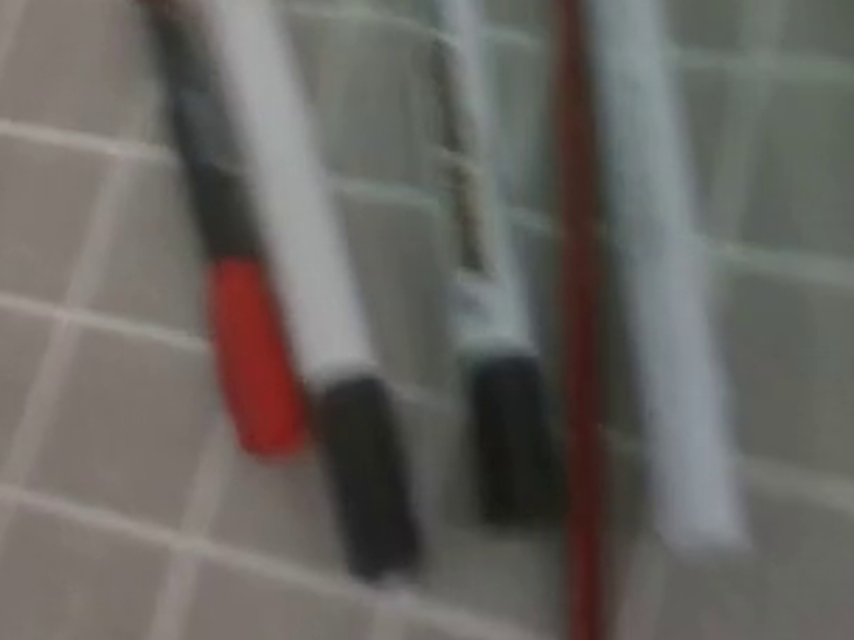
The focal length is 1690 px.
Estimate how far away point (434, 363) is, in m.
0.346
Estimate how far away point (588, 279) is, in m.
0.339
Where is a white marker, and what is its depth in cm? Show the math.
Pixel: (647, 158)
Opposite edges: (608, 188), (692, 176)
Apparent size = √((692 - 608)² + (188 - 176)²) = 85 px
Real size ≈ 1.7 cm
Depth = focal length × real size / apparent size = 1690 × 1.7 / 85 = 33.8 cm
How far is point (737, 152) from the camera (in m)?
0.342
